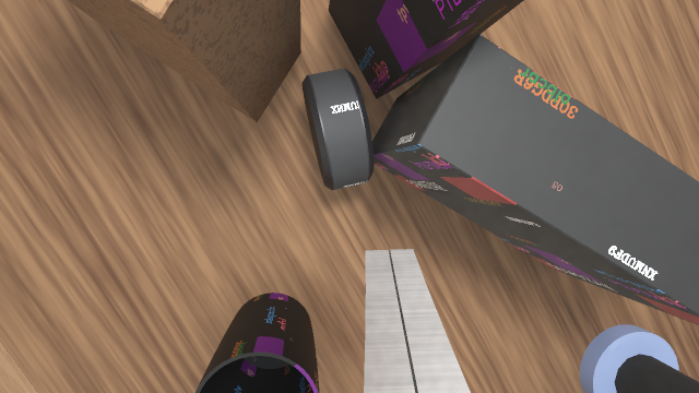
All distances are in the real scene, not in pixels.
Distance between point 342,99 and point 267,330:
15.6 centimeters
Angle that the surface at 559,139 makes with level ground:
0°
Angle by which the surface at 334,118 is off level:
6°
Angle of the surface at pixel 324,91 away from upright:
56°
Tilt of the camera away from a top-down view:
8°
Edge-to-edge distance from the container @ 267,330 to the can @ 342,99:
9.8 centimeters
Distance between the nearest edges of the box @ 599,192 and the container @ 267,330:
13.4 centimeters
